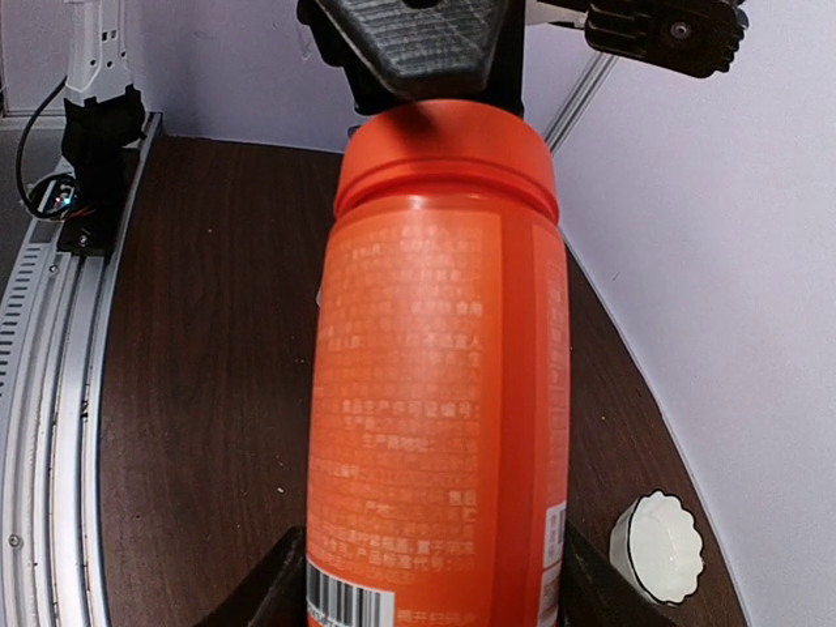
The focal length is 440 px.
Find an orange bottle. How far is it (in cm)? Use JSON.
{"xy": [439, 423], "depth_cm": 6.5}
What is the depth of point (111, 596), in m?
0.223
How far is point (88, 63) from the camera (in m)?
0.286
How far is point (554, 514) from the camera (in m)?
0.069
